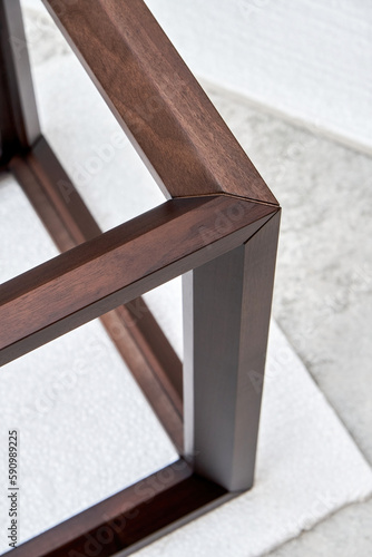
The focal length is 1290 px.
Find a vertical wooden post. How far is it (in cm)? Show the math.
Location: (227, 357)
Endpoints: (216, 481), (279, 212)
Apparent span = sqrt((279 - 216)**2 + (481 - 212)**2) = 276 px
Real span ~ 26.0 cm
Depth = focal length * real span / apparent span = 1290 * 26.0 / 276 = 121.5 cm
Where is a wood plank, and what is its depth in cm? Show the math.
Location: (120, 320)
Endpoints: (29, 153), (183, 447)
Apparent span = sqrt((183 - 29)**2 + (447 - 153)**2) = 332 px
Real span ~ 39.8 cm
Depth = focal length * real span / apparent span = 1290 * 39.8 / 332 = 154.6 cm
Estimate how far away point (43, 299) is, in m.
1.003
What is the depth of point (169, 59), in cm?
107.9
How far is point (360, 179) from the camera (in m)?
1.817
